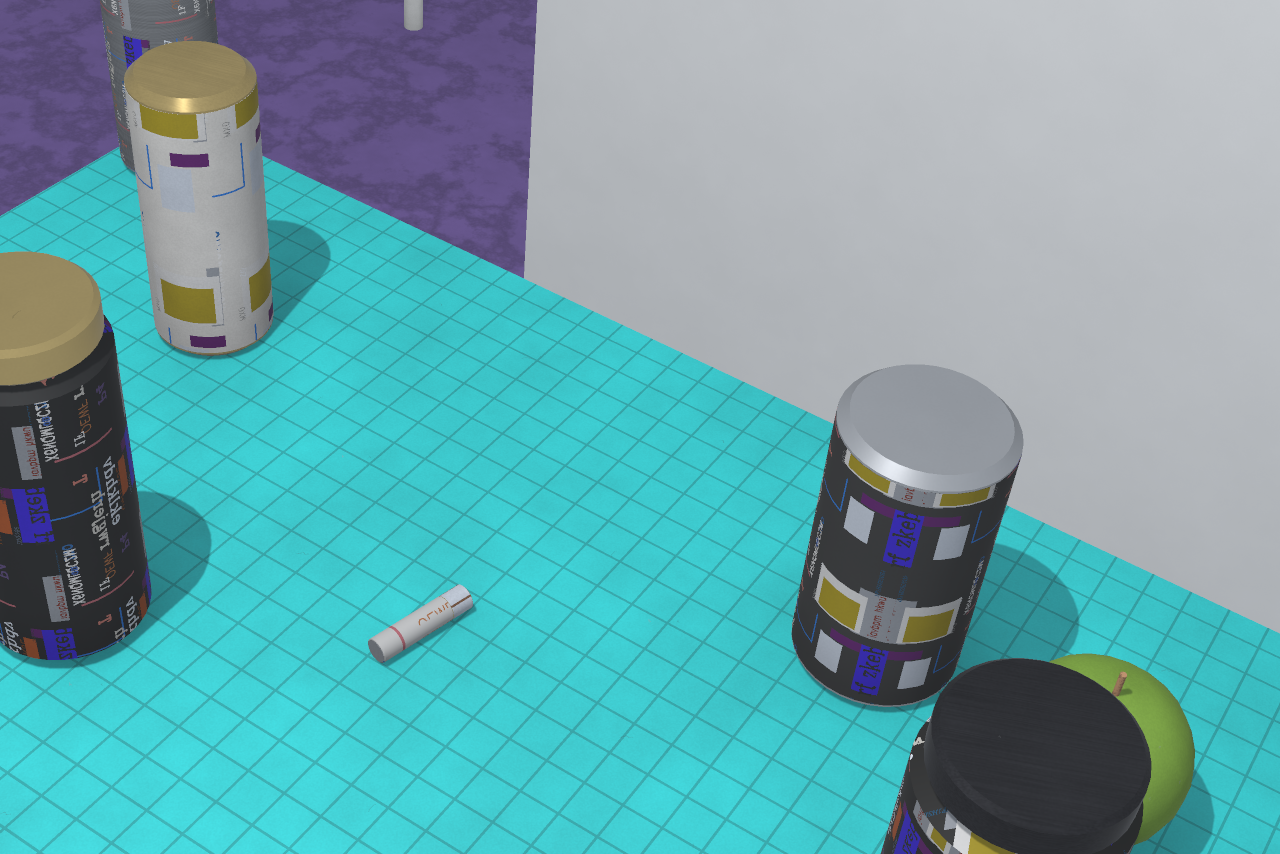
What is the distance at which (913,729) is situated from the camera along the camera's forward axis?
67.5 centimetres

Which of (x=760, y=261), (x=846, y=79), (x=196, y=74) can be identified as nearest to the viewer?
(x=196, y=74)

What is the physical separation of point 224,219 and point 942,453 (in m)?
0.327

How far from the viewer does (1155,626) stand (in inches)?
28.56

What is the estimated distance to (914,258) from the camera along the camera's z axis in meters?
1.180

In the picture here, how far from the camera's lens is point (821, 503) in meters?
0.647

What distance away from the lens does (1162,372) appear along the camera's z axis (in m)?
1.122

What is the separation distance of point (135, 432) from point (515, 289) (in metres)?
0.195

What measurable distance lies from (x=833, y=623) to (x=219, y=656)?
9.11 inches

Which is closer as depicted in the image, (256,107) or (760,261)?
(256,107)

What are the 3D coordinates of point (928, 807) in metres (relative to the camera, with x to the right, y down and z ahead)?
(0.079, 0.105, 0.490)

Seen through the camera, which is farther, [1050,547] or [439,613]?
[1050,547]

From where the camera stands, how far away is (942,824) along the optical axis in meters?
0.486

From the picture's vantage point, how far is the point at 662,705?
2.211 ft

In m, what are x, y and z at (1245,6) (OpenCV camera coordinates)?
(0.328, -0.228, 0.966)

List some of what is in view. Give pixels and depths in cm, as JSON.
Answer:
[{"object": "can", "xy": [903, 532], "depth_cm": 61.6}]

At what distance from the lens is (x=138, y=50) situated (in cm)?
84.4

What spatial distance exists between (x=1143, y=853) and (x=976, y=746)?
0.636ft
